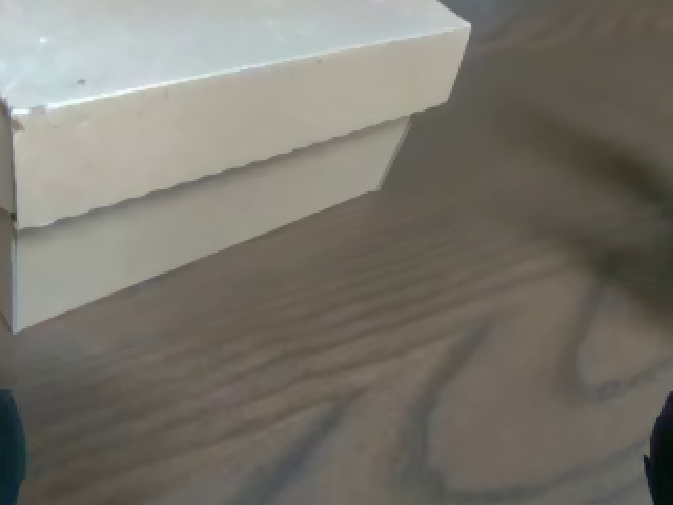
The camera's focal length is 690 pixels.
Looking down the gripper's axis, the fingertips are behind the box at pixel [169, 62] by 13.5 cm.
Relative to the gripper, the box at pixel [169, 62] is on the left.
In the end effector frame, the vertical misalignment between the approach axis and the box at pixel [169, 62] is 1.4 cm up.
